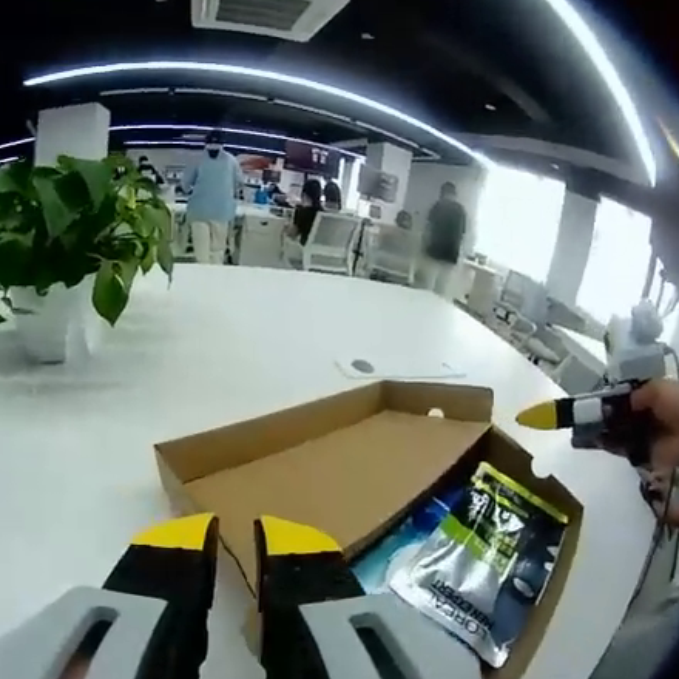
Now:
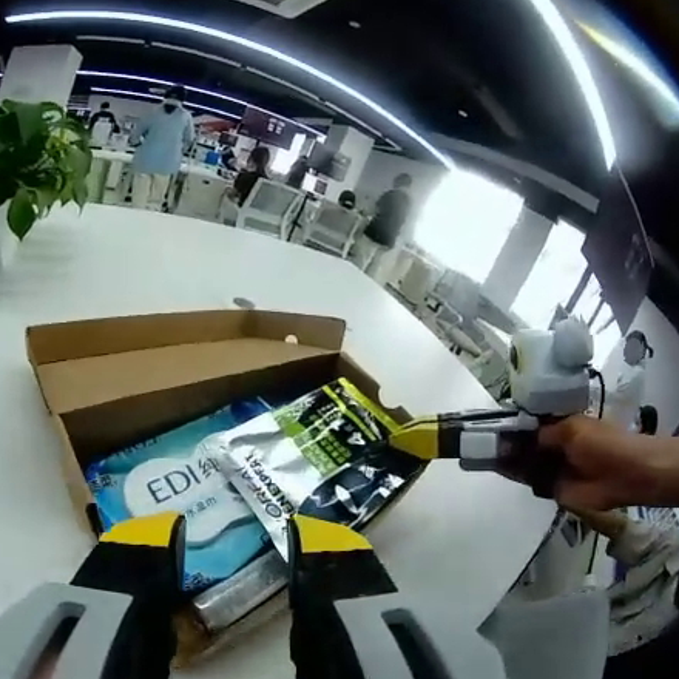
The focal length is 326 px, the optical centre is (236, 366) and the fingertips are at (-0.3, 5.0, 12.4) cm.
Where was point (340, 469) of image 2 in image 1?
[512, 562]
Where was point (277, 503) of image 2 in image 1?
[471, 618]
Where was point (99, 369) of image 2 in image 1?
[246, 484]
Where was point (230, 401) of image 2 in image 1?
[411, 512]
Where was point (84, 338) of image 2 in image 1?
[220, 450]
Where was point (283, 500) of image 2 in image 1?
[476, 613]
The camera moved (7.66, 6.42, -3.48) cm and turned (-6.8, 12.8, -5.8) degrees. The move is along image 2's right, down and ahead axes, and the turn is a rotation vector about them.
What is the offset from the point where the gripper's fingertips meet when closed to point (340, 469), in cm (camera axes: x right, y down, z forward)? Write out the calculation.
Same point in image 1: (512, 562)
Lens distortion: too large to triangulate
Depth by eye ≈ 23.4 cm
Right of the camera ≈ 8.0 cm
Down from the camera ≈ 8.0 cm
From the fingertips = (right, down, depth) - fingertips = (8.0, 8.0, 23.4) - (-0.3, 5.0, 12.4) = (8.3, 3.0, 11.0) cm
If I closed now, would that point be between the fingertips? no
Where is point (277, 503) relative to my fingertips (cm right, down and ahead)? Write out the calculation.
Same point in image 1: (471, 618)
Lens distortion: too large to triangulate
Depth by eye ≈ 21.0 cm
Right of the camera ≈ 2.8 cm
Down from the camera ≈ 9.5 cm
From the fingertips = (right, down, depth) - fingertips = (2.8, 9.5, 21.0) - (-0.3, 5.0, 12.4) = (3.1, 4.5, 8.6) cm
If I closed now, would that point be between the fingertips? no
